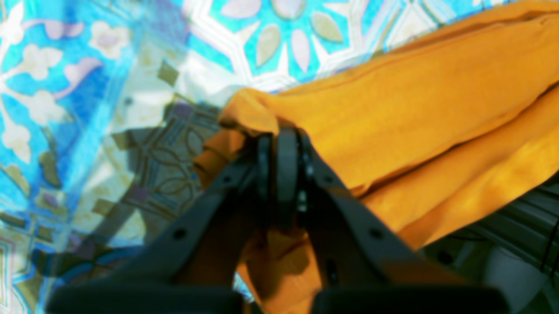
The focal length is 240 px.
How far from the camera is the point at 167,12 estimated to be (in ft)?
0.309

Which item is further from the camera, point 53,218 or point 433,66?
point 433,66

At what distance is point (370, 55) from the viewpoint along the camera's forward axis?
0.120 meters

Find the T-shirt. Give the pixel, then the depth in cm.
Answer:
(415, 108), 13.2 cm

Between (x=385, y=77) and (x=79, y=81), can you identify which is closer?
(x=79, y=81)

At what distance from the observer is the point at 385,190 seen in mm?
141

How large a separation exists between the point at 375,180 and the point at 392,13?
0.087m

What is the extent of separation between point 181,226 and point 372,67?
111 mm

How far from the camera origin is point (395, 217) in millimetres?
143

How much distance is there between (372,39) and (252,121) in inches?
2.94

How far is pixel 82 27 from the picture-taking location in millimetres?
89

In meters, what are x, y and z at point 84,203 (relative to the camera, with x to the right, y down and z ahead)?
(-0.092, 0.020, 0.109)

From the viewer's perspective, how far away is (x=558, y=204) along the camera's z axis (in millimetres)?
226

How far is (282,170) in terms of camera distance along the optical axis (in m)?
0.089

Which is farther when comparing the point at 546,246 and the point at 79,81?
the point at 546,246

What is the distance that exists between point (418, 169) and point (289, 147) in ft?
0.318

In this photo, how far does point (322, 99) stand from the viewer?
11.5 cm

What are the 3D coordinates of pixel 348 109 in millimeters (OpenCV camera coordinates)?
(33, -25, 118)
